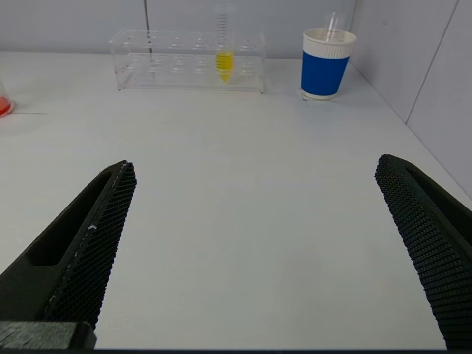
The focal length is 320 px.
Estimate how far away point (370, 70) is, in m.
0.57
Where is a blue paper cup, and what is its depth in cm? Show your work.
Location: (325, 54)
Endpoints: (326, 99), (330, 41)
Span in pixels = √((330 − 326)² + (99 − 41)²) = 58 px
True span ≈ 8.8 cm
Distance = focal length × true span ÷ span in pixels = 320 × 8.8 ÷ 58 = 48.6 cm
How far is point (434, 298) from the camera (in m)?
0.09
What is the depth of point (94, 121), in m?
0.43
